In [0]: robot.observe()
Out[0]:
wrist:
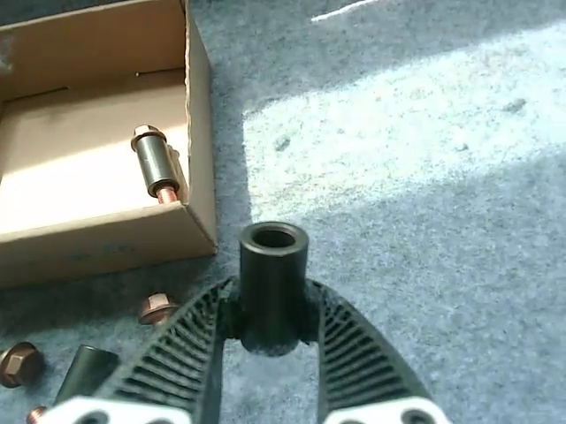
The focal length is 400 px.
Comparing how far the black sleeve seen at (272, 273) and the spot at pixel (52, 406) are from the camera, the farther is the spot at pixel (52, 406).
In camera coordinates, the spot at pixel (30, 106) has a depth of 285 mm.
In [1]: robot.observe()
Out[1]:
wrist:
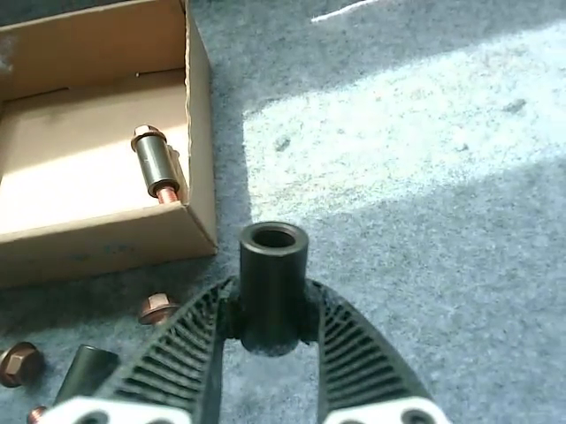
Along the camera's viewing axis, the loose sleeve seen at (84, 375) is 180 mm out.
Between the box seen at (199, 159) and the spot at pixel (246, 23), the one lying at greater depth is the spot at pixel (246, 23).
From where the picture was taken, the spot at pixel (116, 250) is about 197 mm away.
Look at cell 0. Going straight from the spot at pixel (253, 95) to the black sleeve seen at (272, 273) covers 195 mm.
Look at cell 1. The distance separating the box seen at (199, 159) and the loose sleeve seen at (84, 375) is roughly 114 mm.
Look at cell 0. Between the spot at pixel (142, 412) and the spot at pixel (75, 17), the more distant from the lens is the spot at pixel (75, 17).
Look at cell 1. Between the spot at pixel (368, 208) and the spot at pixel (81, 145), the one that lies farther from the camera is the spot at pixel (81, 145).
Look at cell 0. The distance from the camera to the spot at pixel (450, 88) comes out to 252 mm.
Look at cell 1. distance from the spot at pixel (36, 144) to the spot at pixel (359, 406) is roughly 278 mm
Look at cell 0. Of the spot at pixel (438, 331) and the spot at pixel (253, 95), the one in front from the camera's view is the spot at pixel (438, 331).
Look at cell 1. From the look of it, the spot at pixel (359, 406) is 76 mm from the camera.
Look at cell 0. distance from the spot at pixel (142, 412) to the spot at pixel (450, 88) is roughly 247 mm
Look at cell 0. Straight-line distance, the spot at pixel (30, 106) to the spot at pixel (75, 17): 80 mm.
